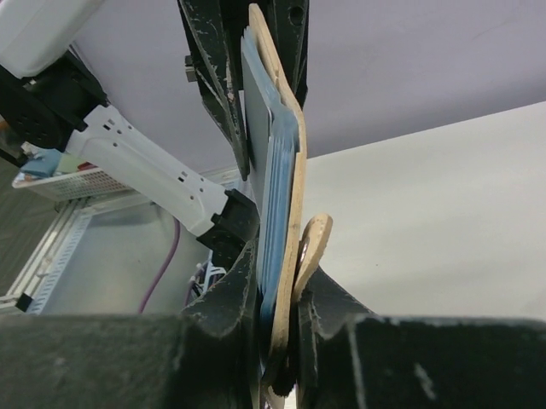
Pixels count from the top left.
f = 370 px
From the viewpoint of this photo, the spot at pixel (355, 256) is 55.8 centimeters away.
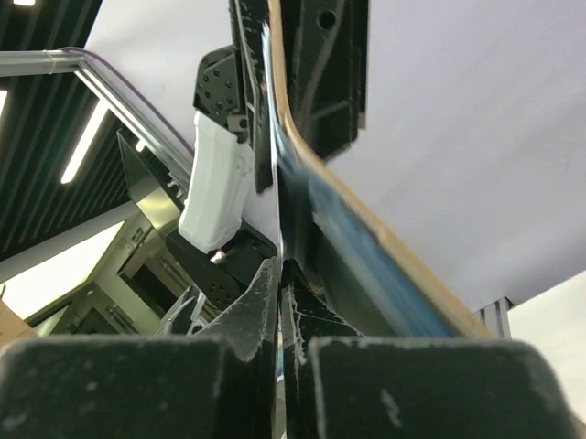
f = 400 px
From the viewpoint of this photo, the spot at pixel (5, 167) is 280.9 centimeters away.
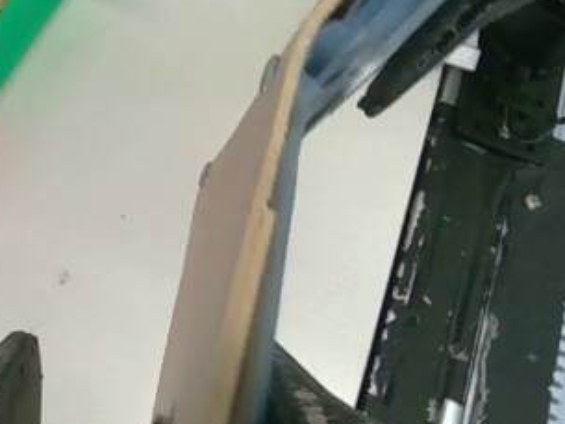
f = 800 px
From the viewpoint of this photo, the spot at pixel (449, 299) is 53.5 centimeters away.
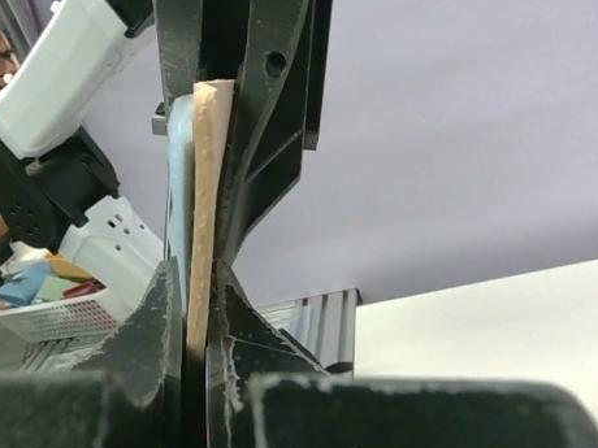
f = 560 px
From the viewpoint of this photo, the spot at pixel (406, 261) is 79.3 centimeters away.
